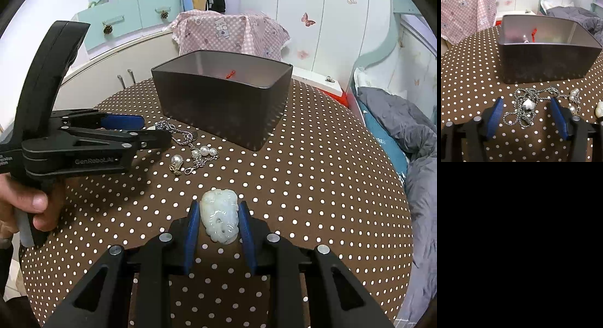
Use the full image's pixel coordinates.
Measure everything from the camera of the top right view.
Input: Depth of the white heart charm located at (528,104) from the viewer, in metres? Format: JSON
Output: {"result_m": 0.121}
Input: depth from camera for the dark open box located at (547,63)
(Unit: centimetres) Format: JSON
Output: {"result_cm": 12.3}
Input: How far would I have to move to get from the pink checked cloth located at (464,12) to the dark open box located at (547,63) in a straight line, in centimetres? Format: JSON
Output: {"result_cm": 87.1}
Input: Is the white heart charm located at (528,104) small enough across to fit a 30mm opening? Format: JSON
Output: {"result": true}
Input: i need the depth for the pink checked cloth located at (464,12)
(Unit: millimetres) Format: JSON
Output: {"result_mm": 605}
